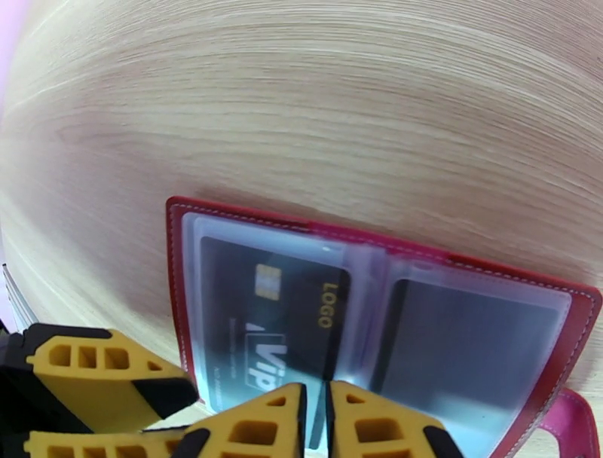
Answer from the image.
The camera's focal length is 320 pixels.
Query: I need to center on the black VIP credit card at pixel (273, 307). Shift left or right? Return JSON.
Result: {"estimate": "left"}
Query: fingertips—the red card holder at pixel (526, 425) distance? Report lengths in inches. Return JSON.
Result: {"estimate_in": 3.2}
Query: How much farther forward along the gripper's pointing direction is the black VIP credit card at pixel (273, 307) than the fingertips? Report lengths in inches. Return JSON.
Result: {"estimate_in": 0.9}
